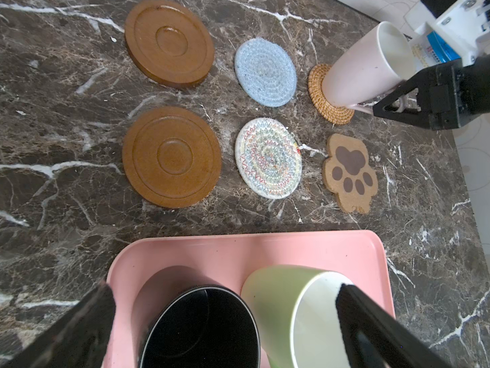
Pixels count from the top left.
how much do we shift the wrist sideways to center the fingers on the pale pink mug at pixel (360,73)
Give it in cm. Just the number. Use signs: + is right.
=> +18.3
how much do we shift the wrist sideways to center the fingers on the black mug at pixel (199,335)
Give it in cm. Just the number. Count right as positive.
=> -2.6
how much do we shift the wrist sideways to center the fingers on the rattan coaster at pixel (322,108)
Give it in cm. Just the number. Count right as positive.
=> +15.8
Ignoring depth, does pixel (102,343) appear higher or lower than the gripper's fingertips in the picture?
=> lower
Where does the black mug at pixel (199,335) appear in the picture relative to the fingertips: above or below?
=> below
